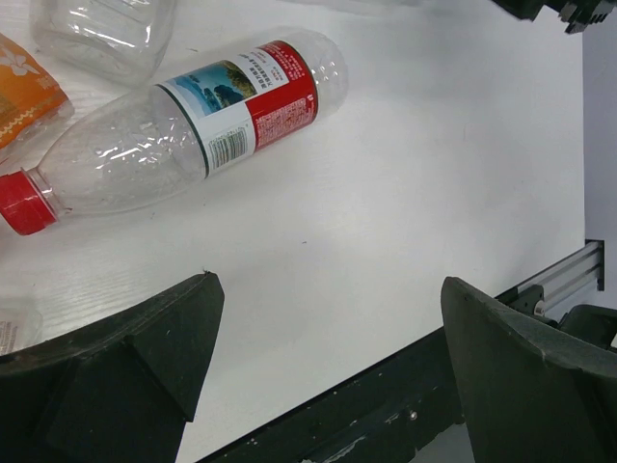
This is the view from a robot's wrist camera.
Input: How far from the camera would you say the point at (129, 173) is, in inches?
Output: 9.5 inches from the camera.
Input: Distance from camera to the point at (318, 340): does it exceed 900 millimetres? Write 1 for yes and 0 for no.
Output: 0
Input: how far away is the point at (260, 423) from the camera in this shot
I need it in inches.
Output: Estimated at 14.1 inches.
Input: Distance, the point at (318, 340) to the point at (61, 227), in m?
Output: Estimated: 0.223 metres.
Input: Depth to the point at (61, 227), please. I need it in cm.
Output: Depth: 27.0 centimetres.
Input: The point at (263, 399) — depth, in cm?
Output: Its depth is about 35.8 centimetres.
